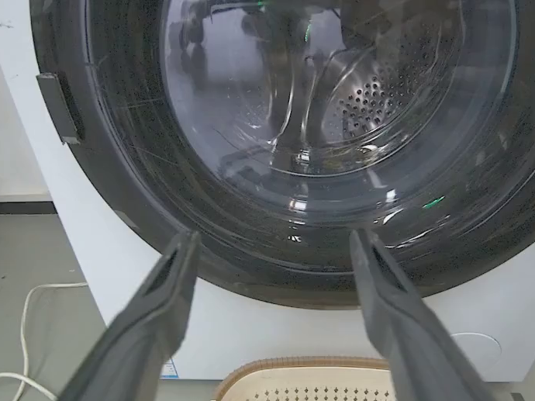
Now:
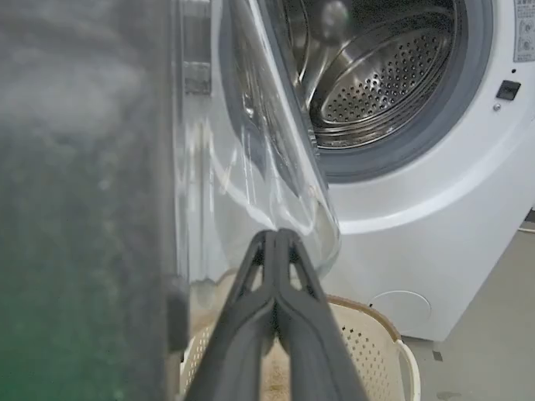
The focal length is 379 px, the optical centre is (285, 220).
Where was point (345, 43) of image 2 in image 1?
[332, 50]
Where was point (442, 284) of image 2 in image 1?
[509, 317]
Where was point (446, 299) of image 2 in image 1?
[518, 333]
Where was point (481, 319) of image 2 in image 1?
out of view
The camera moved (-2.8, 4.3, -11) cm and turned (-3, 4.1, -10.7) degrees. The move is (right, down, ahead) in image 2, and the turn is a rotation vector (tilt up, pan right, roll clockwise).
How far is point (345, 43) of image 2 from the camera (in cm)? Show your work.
In image 1: (332, 50)
Lens distortion: small
Corrected for the turn = (332, 50) rotated by (3, -4.1, 10.7) degrees = (339, 37)
Disparity in x = 339 - 345 = -6 px, too small to triangulate
Depth ≈ 77.5 cm
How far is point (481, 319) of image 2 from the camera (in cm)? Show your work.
In image 1: out of view, so can't triangulate
Depth ≈ 81.2 cm
